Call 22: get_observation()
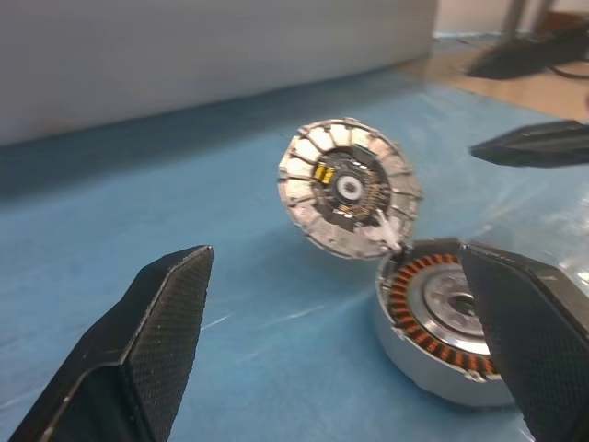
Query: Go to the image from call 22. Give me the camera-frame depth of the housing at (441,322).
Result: 167mm
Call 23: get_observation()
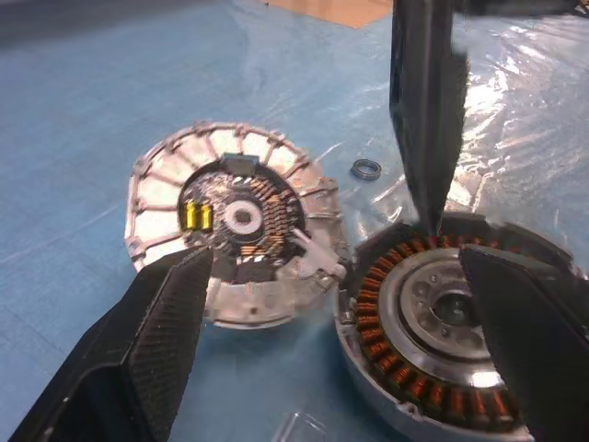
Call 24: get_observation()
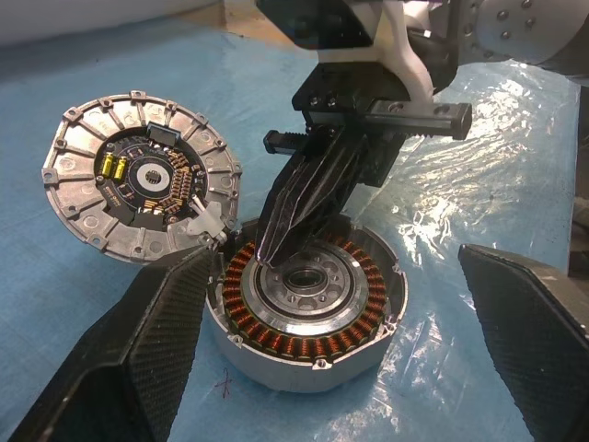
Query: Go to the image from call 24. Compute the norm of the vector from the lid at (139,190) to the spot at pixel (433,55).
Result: 157mm
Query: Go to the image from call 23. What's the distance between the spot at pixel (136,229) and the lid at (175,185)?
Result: 22mm
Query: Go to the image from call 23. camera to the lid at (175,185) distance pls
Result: 139mm
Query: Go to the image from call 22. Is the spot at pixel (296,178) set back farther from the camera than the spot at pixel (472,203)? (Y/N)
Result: N
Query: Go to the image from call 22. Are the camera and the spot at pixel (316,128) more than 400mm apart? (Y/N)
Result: N
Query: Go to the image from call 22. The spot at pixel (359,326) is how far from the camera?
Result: 207mm
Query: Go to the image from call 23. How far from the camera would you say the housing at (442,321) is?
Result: 129mm
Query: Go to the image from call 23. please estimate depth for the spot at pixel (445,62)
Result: 101mm
